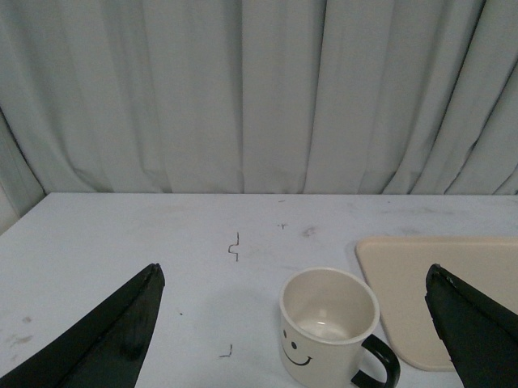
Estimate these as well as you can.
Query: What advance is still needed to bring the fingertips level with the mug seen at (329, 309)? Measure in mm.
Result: ~185 mm.
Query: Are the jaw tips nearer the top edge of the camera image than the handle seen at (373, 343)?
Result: Yes.
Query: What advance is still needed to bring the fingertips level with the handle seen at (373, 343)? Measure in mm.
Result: ~106 mm.
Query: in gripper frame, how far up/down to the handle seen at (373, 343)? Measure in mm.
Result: Down: 187 mm.
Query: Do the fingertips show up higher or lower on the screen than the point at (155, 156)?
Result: Lower.
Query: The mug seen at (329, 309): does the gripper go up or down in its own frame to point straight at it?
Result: Down.
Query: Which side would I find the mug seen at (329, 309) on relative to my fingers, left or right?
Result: Right.
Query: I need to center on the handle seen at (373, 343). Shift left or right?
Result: Right.
